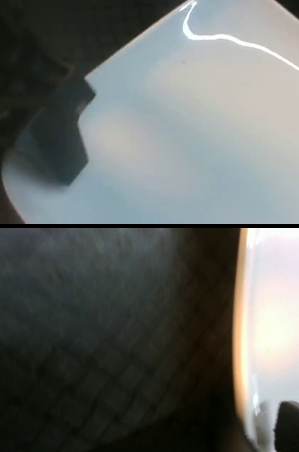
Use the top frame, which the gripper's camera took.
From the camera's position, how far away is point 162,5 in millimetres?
452

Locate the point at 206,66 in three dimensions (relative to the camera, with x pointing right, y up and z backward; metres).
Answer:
(0.037, 0.030, -0.426)

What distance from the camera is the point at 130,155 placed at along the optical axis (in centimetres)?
39.2

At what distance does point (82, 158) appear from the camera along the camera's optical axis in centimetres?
36.8

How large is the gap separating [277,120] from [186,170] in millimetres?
71

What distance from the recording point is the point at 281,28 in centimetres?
44.0

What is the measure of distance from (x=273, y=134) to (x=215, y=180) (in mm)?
51

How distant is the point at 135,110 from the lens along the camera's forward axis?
406 millimetres

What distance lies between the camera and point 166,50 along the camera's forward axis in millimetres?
426

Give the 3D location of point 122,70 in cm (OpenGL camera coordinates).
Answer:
(-1.6, 2.6, -41.4)

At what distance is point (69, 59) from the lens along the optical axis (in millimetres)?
425

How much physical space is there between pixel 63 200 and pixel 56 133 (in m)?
0.055

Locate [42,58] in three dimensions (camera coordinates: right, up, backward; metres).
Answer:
(-0.051, 0.025, -0.324)

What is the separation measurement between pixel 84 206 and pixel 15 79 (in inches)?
3.83

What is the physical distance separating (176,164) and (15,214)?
0.097 m

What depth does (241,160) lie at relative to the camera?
397mm

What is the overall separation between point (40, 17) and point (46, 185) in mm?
122

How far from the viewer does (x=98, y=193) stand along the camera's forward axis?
1.249 ft
